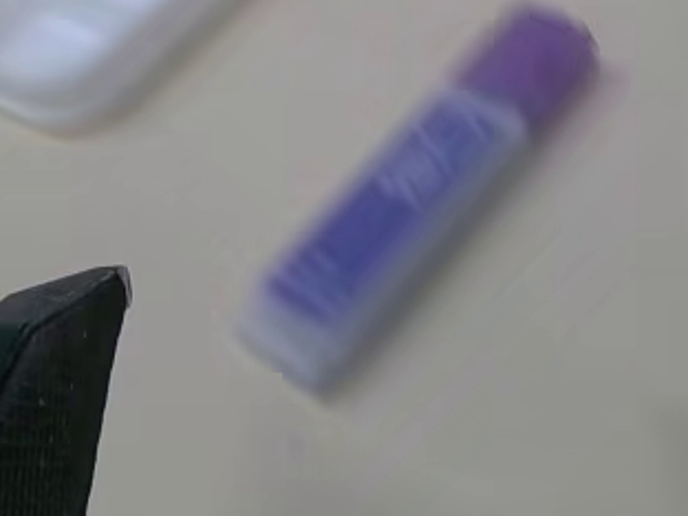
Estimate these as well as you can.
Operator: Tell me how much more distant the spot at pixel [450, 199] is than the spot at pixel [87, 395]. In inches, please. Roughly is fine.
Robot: Approximately 4 in.
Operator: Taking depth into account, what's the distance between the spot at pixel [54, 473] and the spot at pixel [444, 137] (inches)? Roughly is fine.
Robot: Approximately 5 in.
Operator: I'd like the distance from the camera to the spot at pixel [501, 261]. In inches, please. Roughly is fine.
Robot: Approximately 7 in.
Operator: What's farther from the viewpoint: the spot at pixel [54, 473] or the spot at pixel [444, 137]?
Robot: The spot at pixel [444, 137].
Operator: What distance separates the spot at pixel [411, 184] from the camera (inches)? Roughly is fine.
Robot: Approximately 8 in.
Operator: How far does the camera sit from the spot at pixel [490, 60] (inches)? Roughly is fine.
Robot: Approximately 9 in.
